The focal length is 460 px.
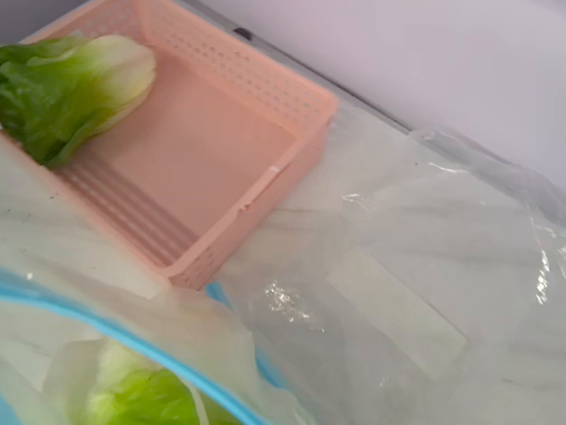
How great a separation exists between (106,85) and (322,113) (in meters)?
0.244

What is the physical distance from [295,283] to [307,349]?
6.6 centimetres

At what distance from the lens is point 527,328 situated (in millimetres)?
446

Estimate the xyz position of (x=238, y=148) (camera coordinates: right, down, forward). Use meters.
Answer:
(-0.054, -0.074, 0.574)

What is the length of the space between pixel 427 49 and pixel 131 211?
0.376 meters

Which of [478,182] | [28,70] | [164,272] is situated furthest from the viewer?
[478,182]

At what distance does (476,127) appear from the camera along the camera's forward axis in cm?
53.5

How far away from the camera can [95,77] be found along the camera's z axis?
517 millimetres

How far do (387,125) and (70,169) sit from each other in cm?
39.0

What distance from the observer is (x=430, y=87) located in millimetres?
548

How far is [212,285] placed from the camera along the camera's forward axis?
47.6cm

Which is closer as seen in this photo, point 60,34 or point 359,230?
point 359,230

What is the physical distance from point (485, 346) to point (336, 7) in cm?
40.3

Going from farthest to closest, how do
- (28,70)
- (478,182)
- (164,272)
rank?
(478,182) → (28,70) → (164,272)

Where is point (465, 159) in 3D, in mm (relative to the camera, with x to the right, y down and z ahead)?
(226, -61, 560)

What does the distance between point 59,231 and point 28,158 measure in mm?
84

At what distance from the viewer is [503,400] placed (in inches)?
16.14

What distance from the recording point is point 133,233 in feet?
1.676

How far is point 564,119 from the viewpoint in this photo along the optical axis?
458 millimetres

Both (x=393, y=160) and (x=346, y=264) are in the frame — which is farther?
(x=393, y=160)

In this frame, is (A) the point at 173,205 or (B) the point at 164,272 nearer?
(B) the point at 164,272

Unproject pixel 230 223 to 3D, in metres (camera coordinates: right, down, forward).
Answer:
(-0.047, 0.009, 0.430)

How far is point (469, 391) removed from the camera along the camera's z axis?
0.416 metres
